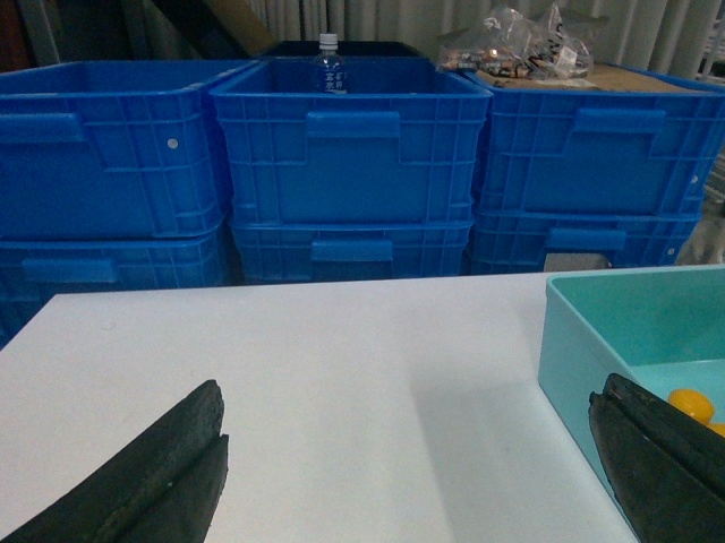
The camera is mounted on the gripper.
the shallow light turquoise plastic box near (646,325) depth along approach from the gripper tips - 24.7 centimeters.
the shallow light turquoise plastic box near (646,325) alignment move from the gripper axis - 23.2 centimeters right, then 16.3 centimeters down.
